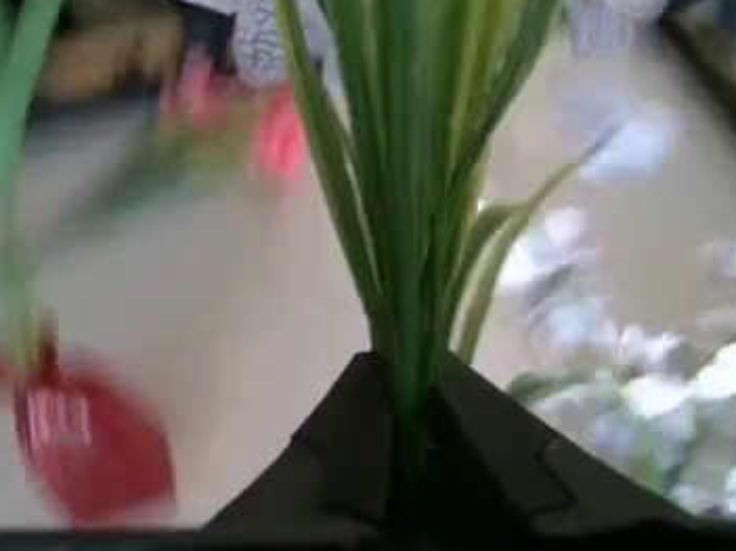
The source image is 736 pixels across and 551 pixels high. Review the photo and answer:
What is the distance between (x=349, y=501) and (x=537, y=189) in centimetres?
41.9

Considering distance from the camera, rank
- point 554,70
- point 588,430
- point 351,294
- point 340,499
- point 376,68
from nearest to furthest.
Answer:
point 340,499
point 376,68
point 588,430
point 351,294
point 554,70

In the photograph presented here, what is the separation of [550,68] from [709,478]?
361mm

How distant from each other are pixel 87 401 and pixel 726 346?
311mm

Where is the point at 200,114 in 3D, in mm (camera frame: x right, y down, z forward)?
(-152, -146, 604)

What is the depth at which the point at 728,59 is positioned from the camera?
1.672 feet

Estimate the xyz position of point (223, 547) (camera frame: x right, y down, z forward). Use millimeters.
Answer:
(-7, 14, 34)

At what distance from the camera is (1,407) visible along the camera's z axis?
423mm

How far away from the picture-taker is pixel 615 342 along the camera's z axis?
1.194 ft

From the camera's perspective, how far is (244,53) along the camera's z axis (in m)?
0.592

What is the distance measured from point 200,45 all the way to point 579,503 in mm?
587

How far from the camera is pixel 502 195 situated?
1.517 feet

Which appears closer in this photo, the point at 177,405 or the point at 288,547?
the point at 288,547

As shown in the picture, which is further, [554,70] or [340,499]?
[554,70]

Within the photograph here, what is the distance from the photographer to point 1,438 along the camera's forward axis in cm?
40.4

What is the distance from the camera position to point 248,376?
1.304 feet

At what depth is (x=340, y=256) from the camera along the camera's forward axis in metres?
0.454

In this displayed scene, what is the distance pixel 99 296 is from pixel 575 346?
12.75 inches

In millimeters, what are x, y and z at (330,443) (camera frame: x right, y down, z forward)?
(-4, 18, 71)

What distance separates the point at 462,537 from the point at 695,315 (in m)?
0.329

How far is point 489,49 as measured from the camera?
95 mm

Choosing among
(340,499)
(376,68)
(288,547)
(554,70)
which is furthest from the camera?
(554,70)

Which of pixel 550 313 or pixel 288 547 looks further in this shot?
pixel 550 313
